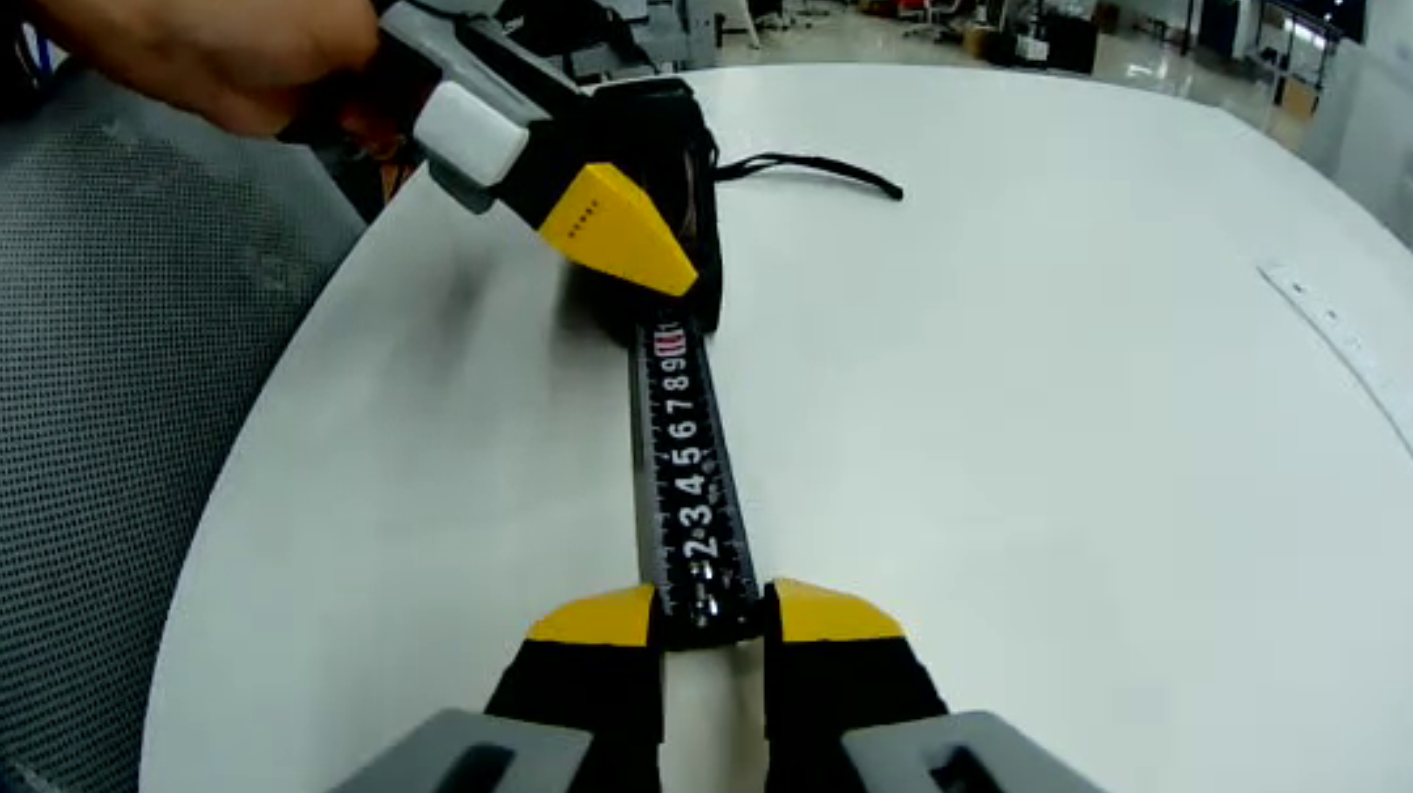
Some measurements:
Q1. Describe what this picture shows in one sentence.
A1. Two grippers with yellow tips hold a black tape measure with its tape partly pulled out over a white table, with a room in the background.

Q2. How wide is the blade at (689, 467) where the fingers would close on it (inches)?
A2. roughly 1.0 inches

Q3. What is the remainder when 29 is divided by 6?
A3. The remainder is 5.

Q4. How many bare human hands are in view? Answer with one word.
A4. One

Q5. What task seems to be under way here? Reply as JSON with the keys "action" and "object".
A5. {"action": "pulling out the tape", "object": "tape measure"}

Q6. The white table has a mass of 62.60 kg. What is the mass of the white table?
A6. The white table has a mass of 62.60 kg.

